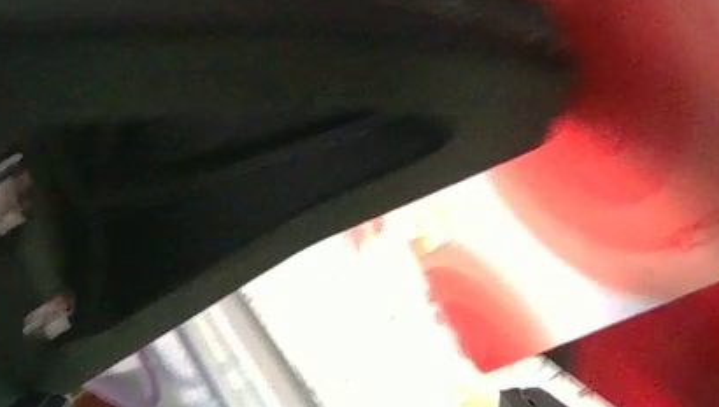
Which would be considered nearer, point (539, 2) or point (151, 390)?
point (539, 2)

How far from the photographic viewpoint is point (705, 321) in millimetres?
93

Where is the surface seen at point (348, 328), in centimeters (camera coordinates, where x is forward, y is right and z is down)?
(19.0, -0.3, 3.1)

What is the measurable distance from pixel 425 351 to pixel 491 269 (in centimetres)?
3.8

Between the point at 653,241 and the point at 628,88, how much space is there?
0.063 feet

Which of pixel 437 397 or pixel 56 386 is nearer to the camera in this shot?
pixel 56 386

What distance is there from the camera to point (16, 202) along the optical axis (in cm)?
7.2

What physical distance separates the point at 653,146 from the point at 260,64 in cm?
4.9

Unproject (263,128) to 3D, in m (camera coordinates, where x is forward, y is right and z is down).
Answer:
(0.099, -0.013, -0.010)

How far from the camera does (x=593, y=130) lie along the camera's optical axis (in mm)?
97

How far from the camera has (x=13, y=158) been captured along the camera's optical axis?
0.07m

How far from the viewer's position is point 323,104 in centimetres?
7.4

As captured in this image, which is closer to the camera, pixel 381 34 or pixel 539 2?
pixel 381 34

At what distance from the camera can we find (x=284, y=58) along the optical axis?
0.07 m

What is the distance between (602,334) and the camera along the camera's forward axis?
110 mm

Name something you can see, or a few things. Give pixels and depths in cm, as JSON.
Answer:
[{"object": "ringed card", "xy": [674, 121], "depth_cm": 8.6}]

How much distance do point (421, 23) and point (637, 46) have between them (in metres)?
0.03

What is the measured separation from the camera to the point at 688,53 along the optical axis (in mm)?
81
